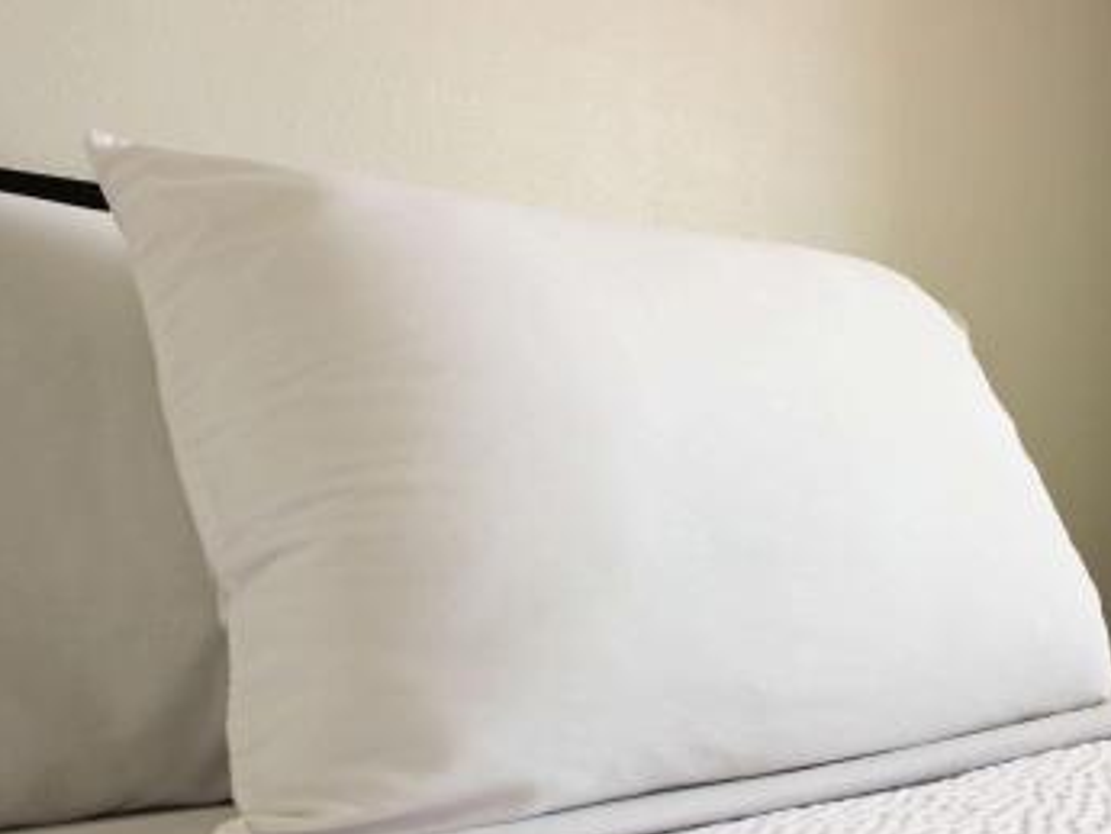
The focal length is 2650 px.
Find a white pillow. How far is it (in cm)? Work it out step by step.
Position in the image: (578, 507)
Edge pixels: (172, 410), (1099, 623)
Span in the image = √((1099 − 172)² + (623 − 410)²) = 951 px
Actual span ≈ 60.0 cm
Distance from the camera = focal length × actual span / span in the image = 2650 × 60.0 / 951 = 167.2 cm
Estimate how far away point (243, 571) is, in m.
1.634
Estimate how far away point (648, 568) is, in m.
1.645
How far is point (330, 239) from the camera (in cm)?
167.3
